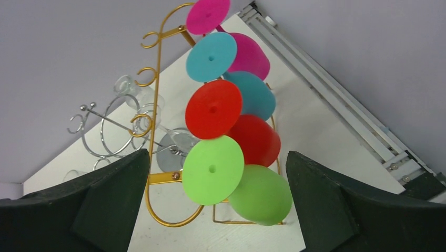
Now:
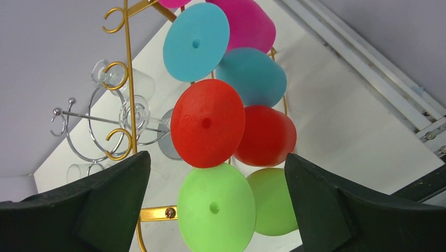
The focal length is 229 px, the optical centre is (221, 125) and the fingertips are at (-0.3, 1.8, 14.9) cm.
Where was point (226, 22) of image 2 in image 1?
[235, 46]
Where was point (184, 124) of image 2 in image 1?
[196, 109]
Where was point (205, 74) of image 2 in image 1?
[215, 77]
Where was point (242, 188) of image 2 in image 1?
[235, 153]
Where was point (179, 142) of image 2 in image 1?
[190, 121]
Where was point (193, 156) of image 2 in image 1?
[201, 131]
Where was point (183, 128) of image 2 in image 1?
[194, 112]
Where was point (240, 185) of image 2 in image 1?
[234, 151]
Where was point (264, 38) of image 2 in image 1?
[261, 68]
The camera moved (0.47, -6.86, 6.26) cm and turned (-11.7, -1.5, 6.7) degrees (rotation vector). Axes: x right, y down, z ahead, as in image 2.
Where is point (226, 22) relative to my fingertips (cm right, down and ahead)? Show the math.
In image 1: (235, 46)
Lens distortion: small
Corrected for the turn = (235, 46) rotated by (11.7, 1.5, -6.7) degrees = (230, -13)
Shift in y = -13 - 22 = -35 px
Pixels from centre = -13 - 125 = -138 px
Depth = (focal length * move down - pixels from centre * move ahead) / shift = (229 * (-6.86) - (-138) * 6.26) / (-35) = (-1570.94 - (-863.88)) / (-35) = -707.06 / (-35) = 20.2 cm
Right of the camera = (x - centre x) * depth / focal length = (226 - 221) * 20.2 / 229 = 0.4 cm
Down from the camera = (y - centre y) * depth / focal length = (22 - 125) * 20.2 / 229 = -9.1 cm
From the fingertips = (right, down, depth) - fingertips = (0.4, -9.1, 20.2) - (-0.3, 1.8, 14.9) = (0.7, -10.9, 5.3) cm
Would closing now pinch that exact spot? no
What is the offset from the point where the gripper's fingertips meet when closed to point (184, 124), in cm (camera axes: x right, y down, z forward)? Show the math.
In image 1: (196, 109)
Lens distortion: small
Corrected for the turn = (196, 109) rotated by (11.7, 1.5, -6.7) degrees = (197, 64)
Shift in y = 64 - 124 = -60 px
Pixels from centre = 64 - 125 = -61 px
Depth = (focal length * move down - pixels from centre * move ahead) / shift = (229 * (-6.86) - (-61) * 6.26) / (-60) = (-1570.94 - (-381.86)) / (-60) = -1189.08 / (-60) = 19.8 cm
Right of the camera = (x - centre x) * depth / focal length = (184 - 221) * 19.8 / 229 = -3.2 cm
Down from the camera = (y - centre y) * depth / focal length = (124 - 125) * 19.8 / 229 = -0.1 cm
From the fingertips = (right, down, depth) - fingertips = (-3.2, -0.1, 19.8) - (-0.3, 1.8, 14.9) = (-2.9, -1.9, 4.9) cm
Would closing now pinch that exact spot? no
